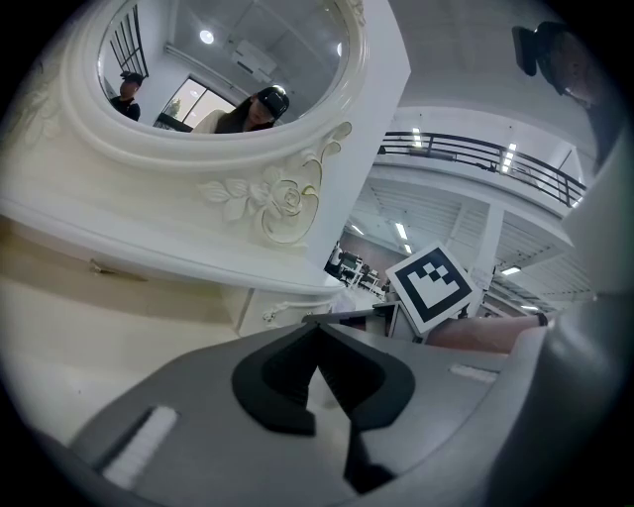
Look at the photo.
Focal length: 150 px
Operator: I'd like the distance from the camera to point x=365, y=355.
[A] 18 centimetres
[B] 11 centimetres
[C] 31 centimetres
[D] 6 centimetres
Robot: [D]
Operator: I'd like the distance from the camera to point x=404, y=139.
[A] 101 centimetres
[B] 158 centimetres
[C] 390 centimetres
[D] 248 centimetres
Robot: [D]
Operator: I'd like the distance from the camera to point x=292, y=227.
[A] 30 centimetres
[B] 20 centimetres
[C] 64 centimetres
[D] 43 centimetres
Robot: [A]
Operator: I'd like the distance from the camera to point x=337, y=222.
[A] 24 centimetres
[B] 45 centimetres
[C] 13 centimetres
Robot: [B]
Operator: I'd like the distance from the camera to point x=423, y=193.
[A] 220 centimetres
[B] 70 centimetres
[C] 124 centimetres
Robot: [A]
